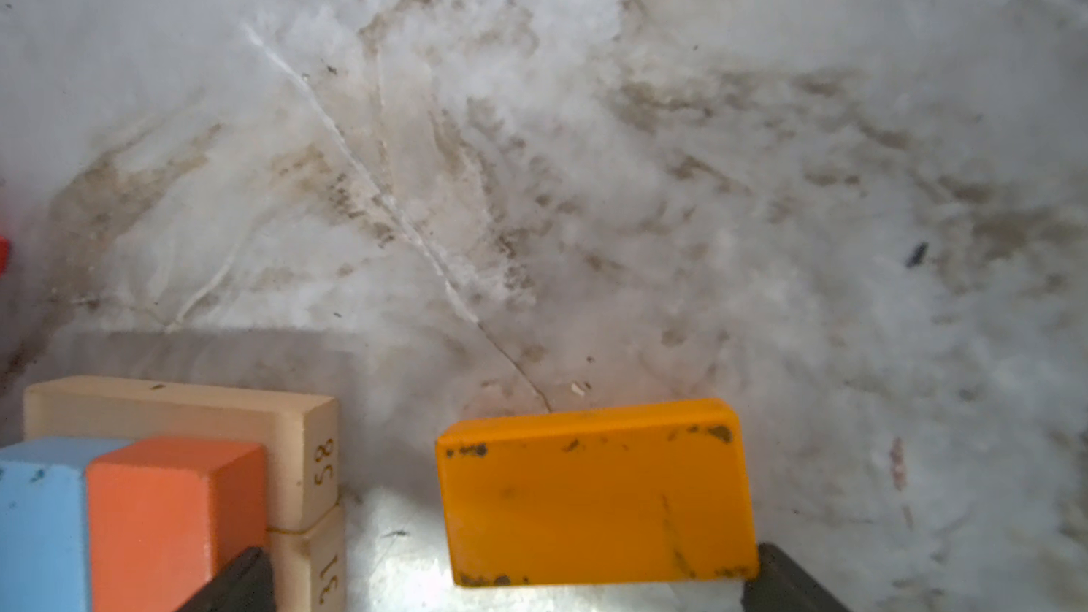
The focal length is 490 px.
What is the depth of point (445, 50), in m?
0.11
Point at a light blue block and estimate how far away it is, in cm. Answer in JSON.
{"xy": [27, 480], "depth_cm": 9.9}
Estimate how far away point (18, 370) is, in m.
0.14
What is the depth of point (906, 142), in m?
0.09
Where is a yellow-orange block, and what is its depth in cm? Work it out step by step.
Location: (611, 494)
Edge pixels: (444, 514), (748, 487)
Apparent span = √((748 - 444)² + (514 - 487)²) = 305 px
Real span ≈ 5.7 cm
Depth = focal length · real span / apparent span = 490 · 5.7 / 305 = 9.2 cm
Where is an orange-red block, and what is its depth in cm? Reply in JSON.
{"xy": [177, 494], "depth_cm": 9.2}
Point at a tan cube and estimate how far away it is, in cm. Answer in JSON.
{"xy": [309, 556], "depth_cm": 10.5}
